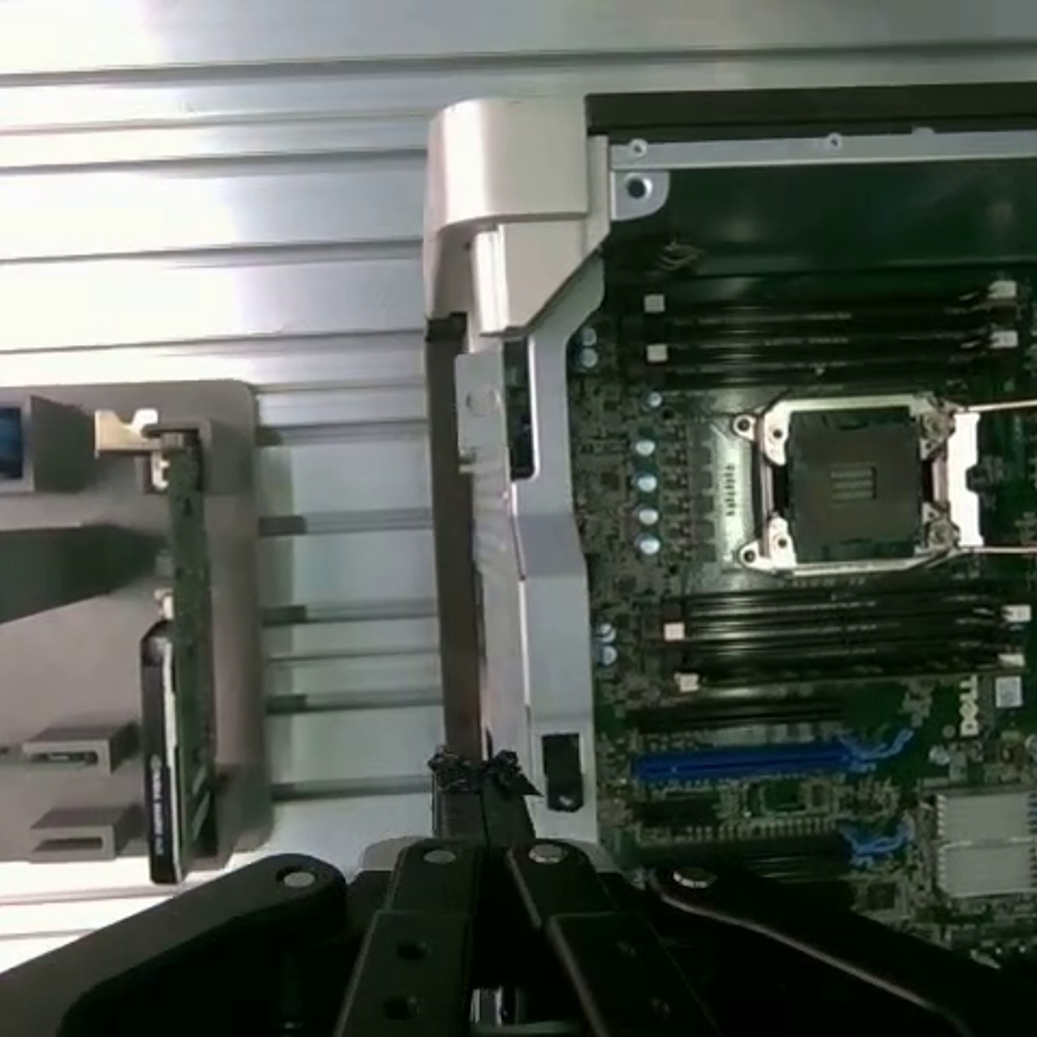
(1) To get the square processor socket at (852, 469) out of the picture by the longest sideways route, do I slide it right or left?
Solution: left
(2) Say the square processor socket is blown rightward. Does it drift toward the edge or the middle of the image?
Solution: the edge
